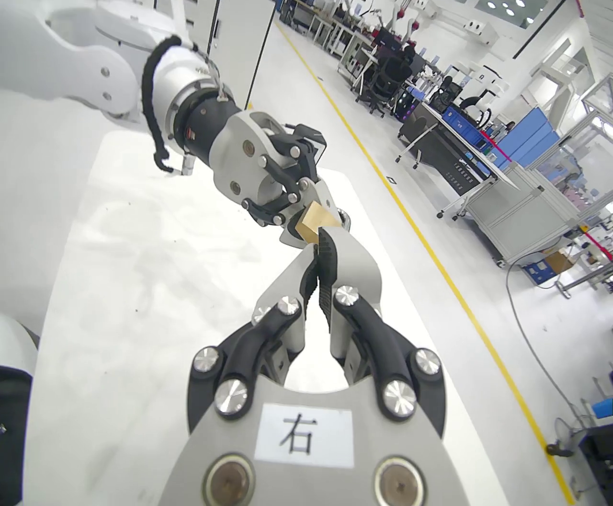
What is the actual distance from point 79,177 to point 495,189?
3.723m

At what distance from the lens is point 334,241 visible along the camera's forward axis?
105 mm

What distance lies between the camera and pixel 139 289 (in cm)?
29.8

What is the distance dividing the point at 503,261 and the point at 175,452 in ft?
11.068

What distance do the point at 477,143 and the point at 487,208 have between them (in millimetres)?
811

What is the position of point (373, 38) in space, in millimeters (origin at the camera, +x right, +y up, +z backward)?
(1325, 4407, -4669)

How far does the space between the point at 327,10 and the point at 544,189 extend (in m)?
5.778

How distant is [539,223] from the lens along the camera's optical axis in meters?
2.320

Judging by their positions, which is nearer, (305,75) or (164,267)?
(164,267)

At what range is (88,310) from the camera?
0.259 metres

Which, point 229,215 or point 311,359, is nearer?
point 311,359

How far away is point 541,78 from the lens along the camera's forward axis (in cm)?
494.3

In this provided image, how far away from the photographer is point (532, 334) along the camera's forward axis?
2047mm

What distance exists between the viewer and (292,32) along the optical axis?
17.007 ft

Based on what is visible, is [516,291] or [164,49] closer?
[164,49]

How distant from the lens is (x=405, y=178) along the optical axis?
9.706 feet

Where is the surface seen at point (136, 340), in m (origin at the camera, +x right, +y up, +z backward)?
(-0.216, -0.120, -0.263)
